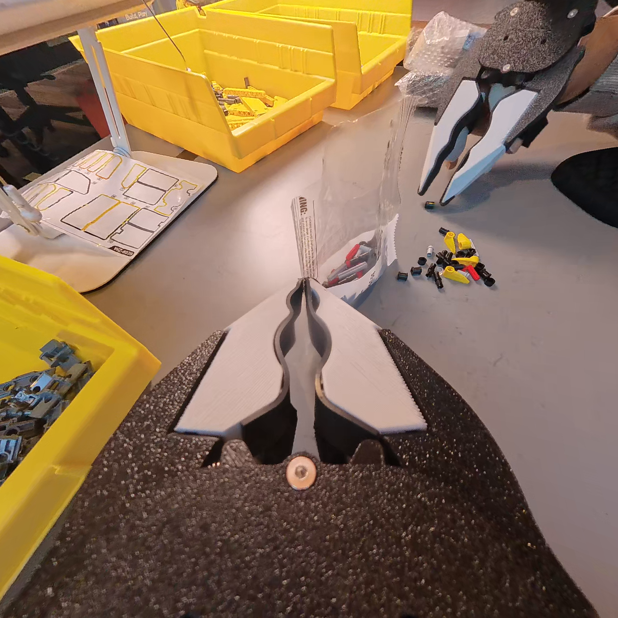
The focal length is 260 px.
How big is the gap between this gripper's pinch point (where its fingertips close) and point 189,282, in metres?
0.144

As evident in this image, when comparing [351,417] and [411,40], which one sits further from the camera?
[411,40]

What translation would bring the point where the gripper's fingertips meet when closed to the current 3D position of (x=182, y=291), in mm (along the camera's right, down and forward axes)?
(-116, -2, 84)

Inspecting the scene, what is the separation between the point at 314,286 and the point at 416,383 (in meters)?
0.065

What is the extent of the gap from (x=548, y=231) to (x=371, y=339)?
29.2 cm

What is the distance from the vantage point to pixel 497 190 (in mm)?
301

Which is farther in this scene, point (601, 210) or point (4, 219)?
point (4, 219)

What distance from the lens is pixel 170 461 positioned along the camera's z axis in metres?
0.058

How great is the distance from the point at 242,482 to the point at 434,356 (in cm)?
18.0

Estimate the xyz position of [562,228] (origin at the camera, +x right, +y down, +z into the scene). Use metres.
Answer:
(0.257, -0.081, 0.263)

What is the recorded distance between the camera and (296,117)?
342 millimetres

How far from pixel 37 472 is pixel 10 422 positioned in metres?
0.075

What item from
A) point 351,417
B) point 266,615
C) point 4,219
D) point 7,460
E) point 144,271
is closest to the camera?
point 266,615

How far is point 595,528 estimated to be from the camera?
13.9 cm

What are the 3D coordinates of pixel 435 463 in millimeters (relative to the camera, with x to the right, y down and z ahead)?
(28, 34, 58)

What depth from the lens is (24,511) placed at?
4.50 inches

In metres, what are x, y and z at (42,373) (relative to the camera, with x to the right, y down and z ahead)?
(-0.185, 0.045, 0.181)

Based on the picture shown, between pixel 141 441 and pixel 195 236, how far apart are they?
0.256 m

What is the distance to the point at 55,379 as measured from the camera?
17.4 centimetres

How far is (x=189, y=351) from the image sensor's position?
0.204 meters

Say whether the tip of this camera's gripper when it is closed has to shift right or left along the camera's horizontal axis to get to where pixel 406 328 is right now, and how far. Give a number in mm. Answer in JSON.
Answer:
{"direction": "right", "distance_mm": 78}

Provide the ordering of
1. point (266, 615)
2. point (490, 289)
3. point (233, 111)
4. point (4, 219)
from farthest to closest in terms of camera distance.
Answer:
point (233, 111), point (4, 219), point (490, 289), point (266, 615)

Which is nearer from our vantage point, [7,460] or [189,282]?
[7,460]

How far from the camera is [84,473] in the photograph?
13.5 cm

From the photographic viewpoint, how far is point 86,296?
9.34 inches

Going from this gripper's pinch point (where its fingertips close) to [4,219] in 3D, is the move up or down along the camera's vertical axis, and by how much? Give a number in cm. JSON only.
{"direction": "up", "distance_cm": 8.9}

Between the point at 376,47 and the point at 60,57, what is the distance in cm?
183.7
